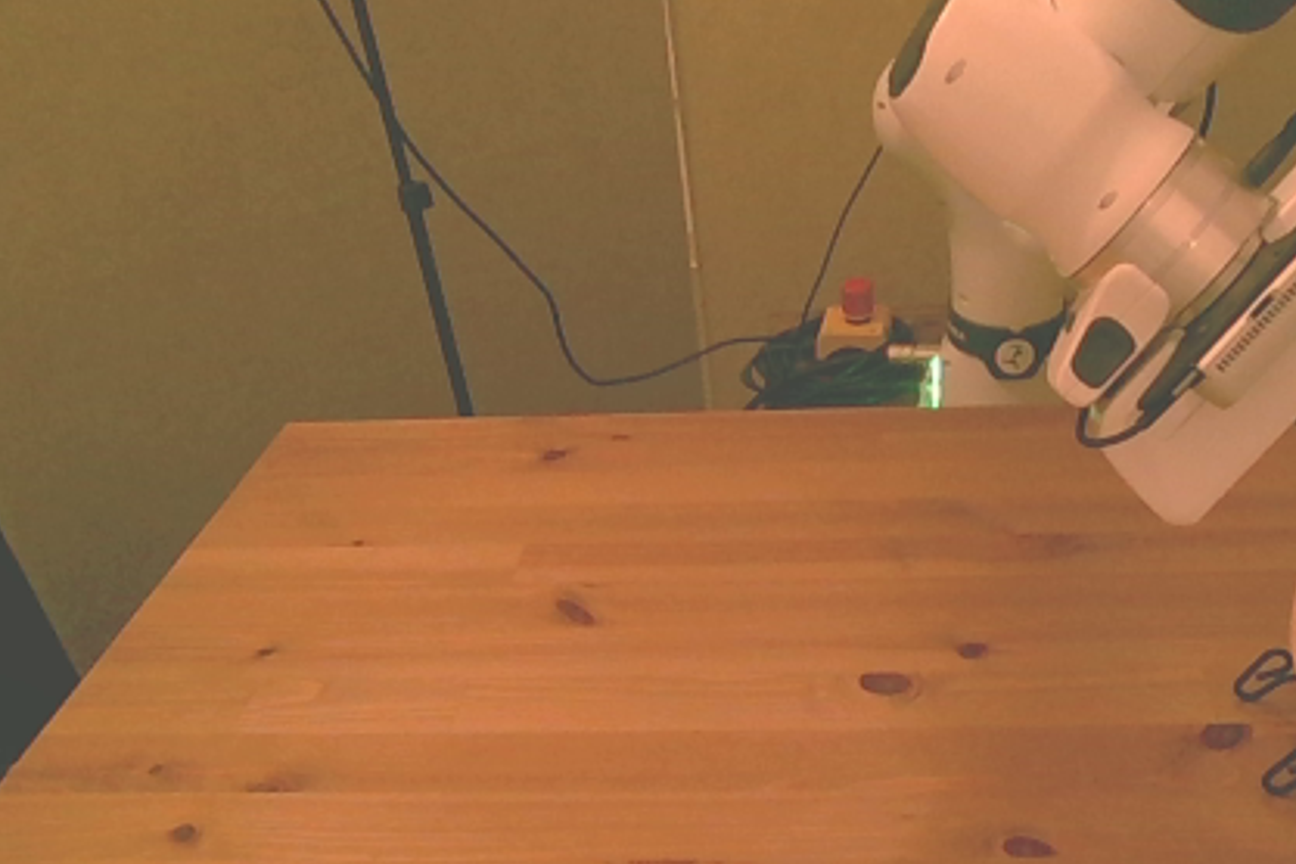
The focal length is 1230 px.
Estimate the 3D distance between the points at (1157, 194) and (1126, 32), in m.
0.08
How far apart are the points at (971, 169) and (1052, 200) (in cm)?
3.9
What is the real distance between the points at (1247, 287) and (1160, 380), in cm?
5.6
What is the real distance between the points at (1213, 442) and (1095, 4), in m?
0.21
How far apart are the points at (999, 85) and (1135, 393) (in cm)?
15.2
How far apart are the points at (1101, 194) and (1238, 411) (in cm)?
12.3
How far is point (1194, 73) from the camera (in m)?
0.57
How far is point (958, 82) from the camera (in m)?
0.54
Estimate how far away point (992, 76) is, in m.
0.53
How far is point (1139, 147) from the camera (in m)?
0.54
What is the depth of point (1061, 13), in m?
0.59
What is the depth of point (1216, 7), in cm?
53.3
